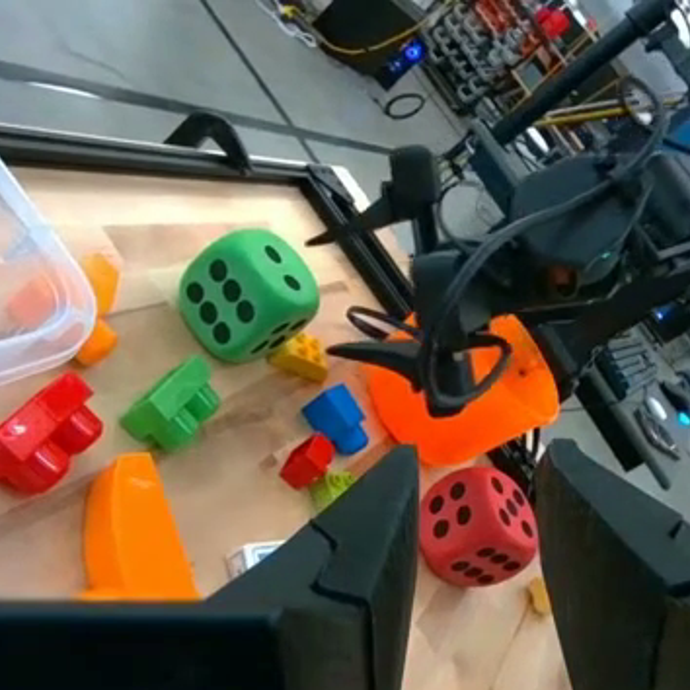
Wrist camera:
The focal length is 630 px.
**Question:** Suppose the image were accidentally flipped horizontally. Would the green die at column 246, row 285 then show up to the left or right of the red block at column 20, row 457?
**Answer:** Left

**Question:** Would a student be correct in claiming the camera is closer to the green die at column 246, row 285 than to the red block at column 20, row 457?
**Answer:** No

**Question:** Would the green die at column 246, row 285 have to shift left in the image to move horizontally toward the red block at column 20, row 457?
**Answer:** Yes

**Question:** If the red block at column 20, row 457 were perfectly sharp in this shot, would any blur on the green die at column 246, row 285 come from it being behind the focus or in front of the focus?
**Answer:** Behind the focus

